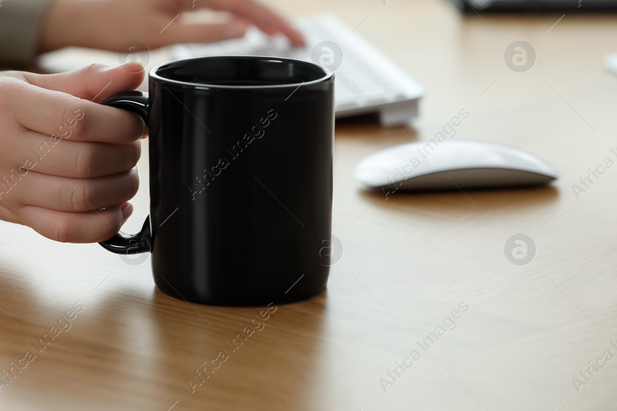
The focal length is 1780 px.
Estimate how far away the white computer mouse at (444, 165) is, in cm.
92.7
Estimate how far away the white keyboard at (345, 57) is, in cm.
113.9
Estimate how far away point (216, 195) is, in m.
0.789
